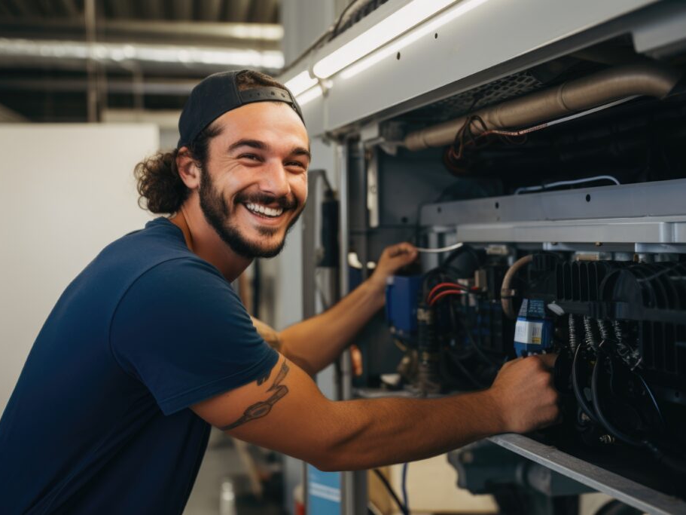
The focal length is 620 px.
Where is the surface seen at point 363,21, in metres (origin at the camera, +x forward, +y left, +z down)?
(1.04, -0.03, -0.40)

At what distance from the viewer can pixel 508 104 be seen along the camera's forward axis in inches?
42.4

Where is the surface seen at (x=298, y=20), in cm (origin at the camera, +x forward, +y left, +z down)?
(255, 18, -98)

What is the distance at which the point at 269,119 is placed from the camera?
1202 mm

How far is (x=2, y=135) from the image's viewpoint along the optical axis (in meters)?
2.96

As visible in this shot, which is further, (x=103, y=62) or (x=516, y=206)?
(x=103, y=62)

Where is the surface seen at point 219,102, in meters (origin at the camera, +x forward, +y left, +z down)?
(1.22, 0.24, -0.31)

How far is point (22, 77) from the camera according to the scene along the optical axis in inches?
188

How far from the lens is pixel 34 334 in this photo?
303 centimetres

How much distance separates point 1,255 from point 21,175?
1.32 ft

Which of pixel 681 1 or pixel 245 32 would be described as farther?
pixel 245 32

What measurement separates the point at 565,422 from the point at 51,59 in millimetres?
3725

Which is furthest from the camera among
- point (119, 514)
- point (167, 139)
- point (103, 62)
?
point (167, 139)

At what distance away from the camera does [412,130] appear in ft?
4.49

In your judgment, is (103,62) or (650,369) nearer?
(650,369)

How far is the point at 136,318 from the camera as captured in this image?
0.92 m

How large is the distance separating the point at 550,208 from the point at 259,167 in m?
0.55

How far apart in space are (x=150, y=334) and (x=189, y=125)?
1.76 feet

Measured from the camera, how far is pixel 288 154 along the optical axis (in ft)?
3.99

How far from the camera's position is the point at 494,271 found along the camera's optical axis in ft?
3.88

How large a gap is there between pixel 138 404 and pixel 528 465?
44.4 inches

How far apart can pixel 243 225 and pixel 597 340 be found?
678mm

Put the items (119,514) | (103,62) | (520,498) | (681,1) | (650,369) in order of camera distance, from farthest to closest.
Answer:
1. (103,62)
2. (520,498)
3. (119,514)
4. (650,369)
5. (681,1)
